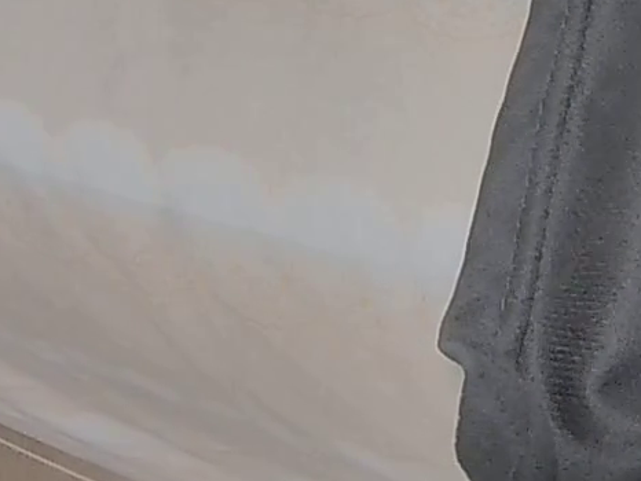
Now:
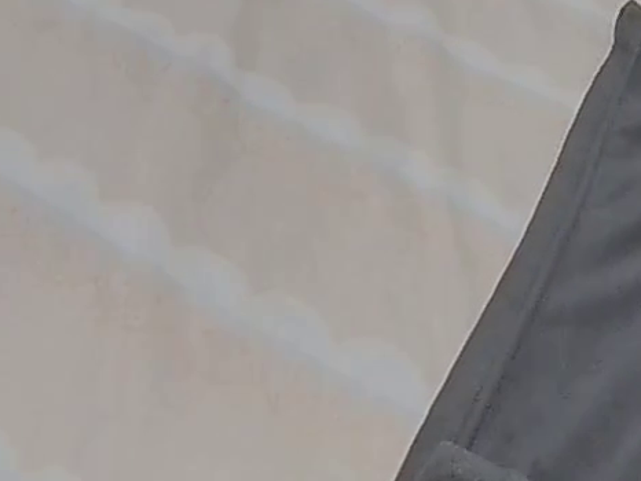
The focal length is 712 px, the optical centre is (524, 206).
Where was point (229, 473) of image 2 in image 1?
[275, 70]
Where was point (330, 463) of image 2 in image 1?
[386, 38]
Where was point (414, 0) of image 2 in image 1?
out of view
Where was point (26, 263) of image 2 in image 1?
out of view
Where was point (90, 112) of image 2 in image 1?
out of view
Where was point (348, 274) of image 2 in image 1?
out of view
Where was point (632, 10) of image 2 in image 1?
out of view
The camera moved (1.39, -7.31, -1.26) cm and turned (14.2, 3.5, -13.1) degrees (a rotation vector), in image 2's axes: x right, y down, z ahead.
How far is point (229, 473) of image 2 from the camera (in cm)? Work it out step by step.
Match in image 1: (275, 70)
Lens distortion: too large to triangulate
Depth by eye ≈ 16.6 cm
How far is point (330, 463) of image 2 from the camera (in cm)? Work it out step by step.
Match in image 1: (386, 38)
Lens distortion: too large to triangulate
Depth by eye ≈ 17.6 cm
